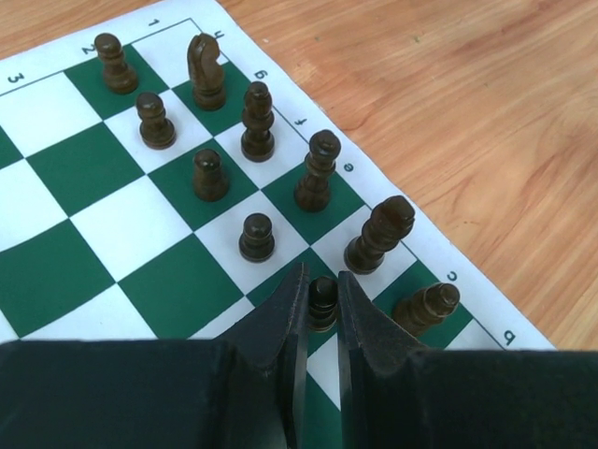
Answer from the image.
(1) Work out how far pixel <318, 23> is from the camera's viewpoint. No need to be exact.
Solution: about 251 mm
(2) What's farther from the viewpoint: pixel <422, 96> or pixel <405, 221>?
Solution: pixel <422, 96>
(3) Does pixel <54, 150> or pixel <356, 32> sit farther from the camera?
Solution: pixel <356, 32>
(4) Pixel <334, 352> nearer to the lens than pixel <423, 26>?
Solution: yep
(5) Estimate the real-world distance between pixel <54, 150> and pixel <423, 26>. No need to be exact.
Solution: about 230 mm
